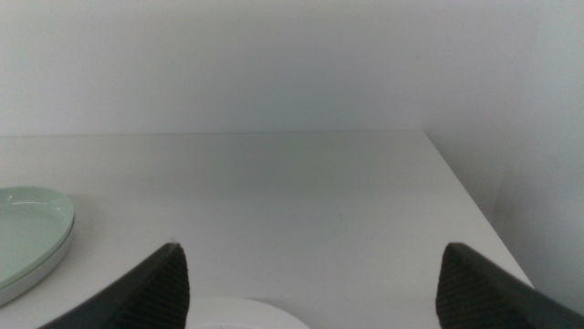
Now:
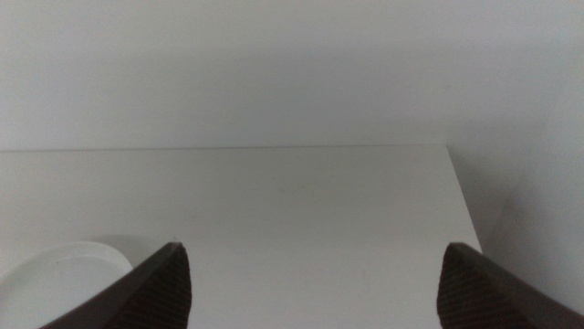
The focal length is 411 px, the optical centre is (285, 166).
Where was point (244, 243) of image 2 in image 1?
[204, 196]
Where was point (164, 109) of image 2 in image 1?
[132, 82]
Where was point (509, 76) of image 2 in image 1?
[475, 45]
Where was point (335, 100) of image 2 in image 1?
[307, 72]
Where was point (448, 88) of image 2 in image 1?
[418, 59]
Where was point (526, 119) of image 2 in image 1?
[499, 97]
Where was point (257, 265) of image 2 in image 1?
[218, 212]
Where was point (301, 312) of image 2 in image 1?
[267, 247]
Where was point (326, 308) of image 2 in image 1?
[296, 243]
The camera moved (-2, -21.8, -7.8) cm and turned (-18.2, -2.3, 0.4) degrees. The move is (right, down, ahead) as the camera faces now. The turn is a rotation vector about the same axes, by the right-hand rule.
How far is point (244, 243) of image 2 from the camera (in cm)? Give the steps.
In image 1: (204, 196)
Lens distortion: small
Without the rotation = (204, 196) rotated by (18.2, 2.3, -0.4) degrees = (219, 64)
Disparity in y = 64 − 243 = -179 px
Pixels from centre = 64 − 166 = -102 px
Depth = (focal length × move down − pixels from centre × move ahead) / disparity = (411 × (-21.8) − (-102) × (-7.8)) / (-179) = (-8959.8 − 795.6) / (-179) = -9755.4 / (-179) = 54.5 cm
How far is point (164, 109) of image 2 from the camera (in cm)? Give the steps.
In image 1: (132, 82)
Lens distortion: small
Without the rotation = (132, 82) rotated by (18.2, 2.3, -0.4) degrees = (132, -65)
Disparity in y = -65 − 109 = -174 px
Pixels from centre = -65 − 166 = -231 px
Depth = (focal length × move down − pixels from centre × move ahead) / disparity = (411 × (-21.8) − (-231) × (-7.8)) / (-174) = (-8959.8 − 1801.8) / (-174) = -10761.6 / (-174) = 61.8 cm
